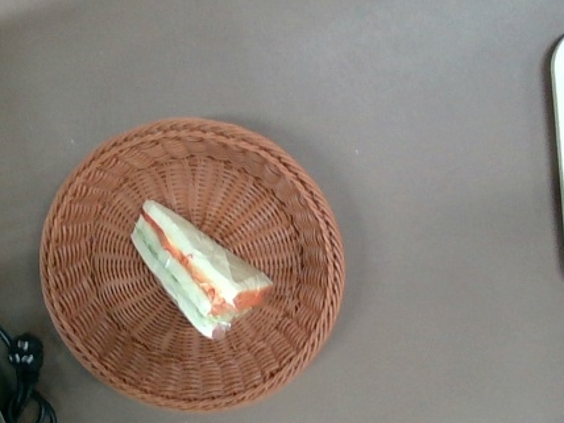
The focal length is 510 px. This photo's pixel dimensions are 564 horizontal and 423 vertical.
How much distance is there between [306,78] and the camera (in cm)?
51.4

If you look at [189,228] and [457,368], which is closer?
[189,228]

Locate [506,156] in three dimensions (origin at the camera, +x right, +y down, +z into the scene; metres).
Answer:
(0.226, -0.055, 0.537)

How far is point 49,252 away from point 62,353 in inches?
5.28

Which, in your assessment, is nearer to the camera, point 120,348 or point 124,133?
point 124,133

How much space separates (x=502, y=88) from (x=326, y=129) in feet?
0.581

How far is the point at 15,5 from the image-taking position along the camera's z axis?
48.6 centimetres

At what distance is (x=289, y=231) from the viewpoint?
521 millimetres

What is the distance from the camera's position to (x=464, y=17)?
51.5cm

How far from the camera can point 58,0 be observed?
488mm

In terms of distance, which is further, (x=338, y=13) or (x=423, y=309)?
(x=423, y=309)

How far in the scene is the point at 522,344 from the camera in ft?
1.861

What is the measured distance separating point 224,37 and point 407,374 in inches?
15.91

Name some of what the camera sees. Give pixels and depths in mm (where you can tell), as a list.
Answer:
- sandwich [199, 270]: 442 mm
- round reddish-brown wicker basket [75, 312]: 488 mm
- black cable [36, 418]

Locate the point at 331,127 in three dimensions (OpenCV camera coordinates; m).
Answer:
(0.048, -0.083, 0.522)

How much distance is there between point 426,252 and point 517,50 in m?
0.213

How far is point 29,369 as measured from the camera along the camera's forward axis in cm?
49.2

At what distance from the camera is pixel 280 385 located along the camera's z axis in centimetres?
50.0
